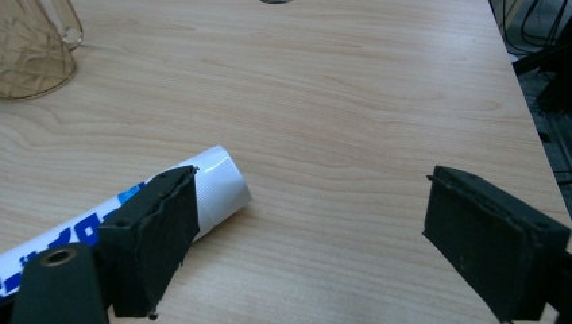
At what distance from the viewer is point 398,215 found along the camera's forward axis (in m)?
0.171

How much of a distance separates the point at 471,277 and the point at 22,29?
314 millimetres

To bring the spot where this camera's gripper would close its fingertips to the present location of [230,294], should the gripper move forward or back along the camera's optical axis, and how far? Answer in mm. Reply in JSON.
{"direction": "forward", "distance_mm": 33}

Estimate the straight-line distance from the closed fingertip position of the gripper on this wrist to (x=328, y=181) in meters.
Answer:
0.077

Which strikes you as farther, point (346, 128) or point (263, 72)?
point (263, 72)

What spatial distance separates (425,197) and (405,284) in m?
0.056

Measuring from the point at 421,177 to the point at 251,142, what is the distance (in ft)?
0.380

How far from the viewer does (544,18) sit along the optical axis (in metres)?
1.257

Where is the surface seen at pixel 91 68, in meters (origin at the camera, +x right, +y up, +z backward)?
(-0.182, 0.088, -0.273)

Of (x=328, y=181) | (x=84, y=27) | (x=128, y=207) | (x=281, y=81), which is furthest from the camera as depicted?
(x=84, y=27)

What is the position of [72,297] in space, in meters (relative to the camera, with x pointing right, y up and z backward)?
(-0.036, -0.023, -0.049)

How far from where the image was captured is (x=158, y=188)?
79mm

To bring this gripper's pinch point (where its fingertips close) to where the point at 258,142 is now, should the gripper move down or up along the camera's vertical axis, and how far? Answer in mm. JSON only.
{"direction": "up", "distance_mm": 20}

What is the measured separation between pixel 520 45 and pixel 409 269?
1419 millimetres

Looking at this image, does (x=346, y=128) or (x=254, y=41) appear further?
(x=254, y=41)

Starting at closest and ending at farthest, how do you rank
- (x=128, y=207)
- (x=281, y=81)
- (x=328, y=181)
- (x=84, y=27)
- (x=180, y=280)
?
(x=128, y=207) → (x=180, y=280) → (x=328, y=181) → (x=281, y=81) → (x=84, y=27)

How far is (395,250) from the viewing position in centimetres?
15.8

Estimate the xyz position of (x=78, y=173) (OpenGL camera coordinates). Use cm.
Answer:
(-13.8, -0.8, -19.5)

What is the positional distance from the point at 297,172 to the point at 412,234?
77 millimetres

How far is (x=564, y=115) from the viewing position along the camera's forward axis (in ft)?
3.227

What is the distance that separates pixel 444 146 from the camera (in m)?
0.203

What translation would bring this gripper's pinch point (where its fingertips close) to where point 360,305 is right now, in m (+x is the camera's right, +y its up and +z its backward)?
(0.028, -0.063, -0.028)

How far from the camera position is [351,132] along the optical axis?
0.699 feet

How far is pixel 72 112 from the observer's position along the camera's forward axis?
234 mm

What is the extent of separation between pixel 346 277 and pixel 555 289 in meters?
0.097

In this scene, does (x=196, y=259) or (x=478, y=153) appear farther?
(x=478, y=153)

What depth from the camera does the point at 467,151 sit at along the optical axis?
0.200m
